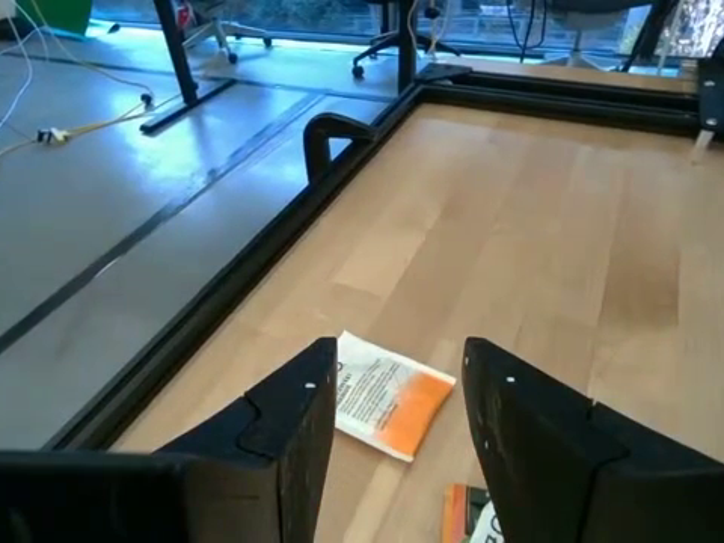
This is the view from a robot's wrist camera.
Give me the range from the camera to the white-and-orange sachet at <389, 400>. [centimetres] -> Approximately 29.6 cm.
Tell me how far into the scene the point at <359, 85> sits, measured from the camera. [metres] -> Approximately 2.981 m.
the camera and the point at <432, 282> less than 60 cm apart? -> Yes.
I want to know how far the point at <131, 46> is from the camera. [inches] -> Approximately 149.2 in.
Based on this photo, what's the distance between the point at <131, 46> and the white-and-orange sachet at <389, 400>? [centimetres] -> Approximately 435.9 cm.
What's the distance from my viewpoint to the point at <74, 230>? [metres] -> Approximately 1.937 m.
